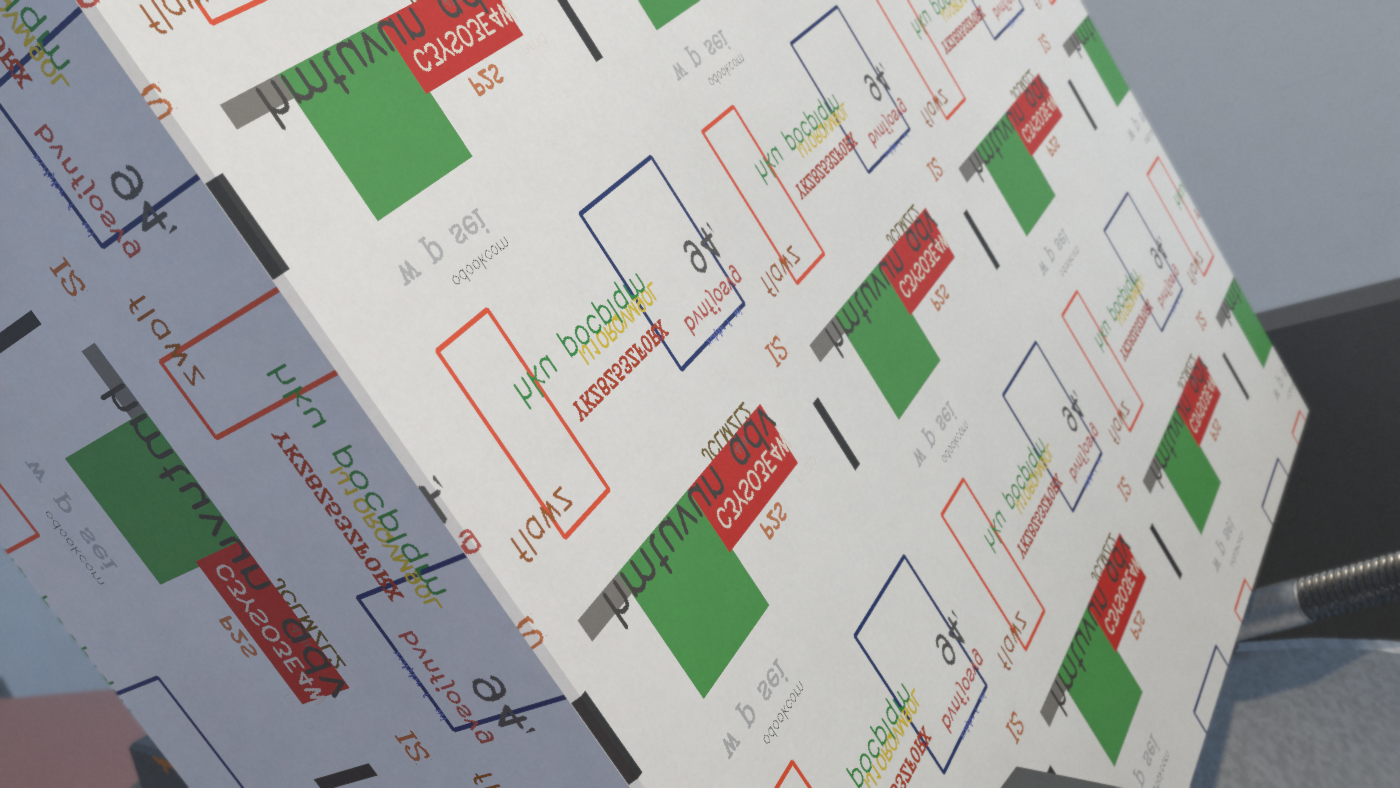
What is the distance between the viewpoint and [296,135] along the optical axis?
5.84 inches

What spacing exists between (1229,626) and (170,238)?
0.590 ft

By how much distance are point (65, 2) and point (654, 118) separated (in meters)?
0.071

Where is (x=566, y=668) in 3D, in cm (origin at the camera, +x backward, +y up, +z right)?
(-15.2, -2.5, -1.2)

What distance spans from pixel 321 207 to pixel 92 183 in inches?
0.79

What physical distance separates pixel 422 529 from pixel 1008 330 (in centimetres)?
11.3

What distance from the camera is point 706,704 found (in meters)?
0.164

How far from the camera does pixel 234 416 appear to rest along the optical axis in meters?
0.153

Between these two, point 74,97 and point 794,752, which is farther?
point 794,752

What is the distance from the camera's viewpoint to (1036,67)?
0.896 ft

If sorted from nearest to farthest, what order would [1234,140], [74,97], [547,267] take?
[74,97]
[547,267]
[1234,140]

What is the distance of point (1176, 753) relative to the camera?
0.233 metres

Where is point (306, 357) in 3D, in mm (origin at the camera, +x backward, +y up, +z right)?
(-145, 3, -35)

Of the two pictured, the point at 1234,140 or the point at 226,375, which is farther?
the point at 1234,140

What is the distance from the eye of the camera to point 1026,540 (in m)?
0.221

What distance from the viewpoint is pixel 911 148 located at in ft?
0.763

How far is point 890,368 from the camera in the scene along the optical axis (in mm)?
210

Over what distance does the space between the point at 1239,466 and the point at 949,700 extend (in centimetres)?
11.0

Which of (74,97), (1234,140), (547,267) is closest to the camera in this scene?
(74,97)

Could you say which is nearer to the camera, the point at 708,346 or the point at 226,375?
the point at 226,375

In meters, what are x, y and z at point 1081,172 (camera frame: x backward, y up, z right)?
(-0.273, 0.037, 0.063)

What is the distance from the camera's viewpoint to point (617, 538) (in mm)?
162

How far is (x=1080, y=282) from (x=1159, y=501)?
0.119ft
